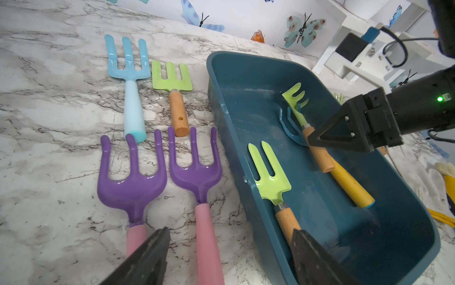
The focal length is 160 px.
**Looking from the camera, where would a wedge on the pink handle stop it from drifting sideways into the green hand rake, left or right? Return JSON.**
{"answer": "right"}

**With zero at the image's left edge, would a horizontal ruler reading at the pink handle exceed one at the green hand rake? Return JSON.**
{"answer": "no"}

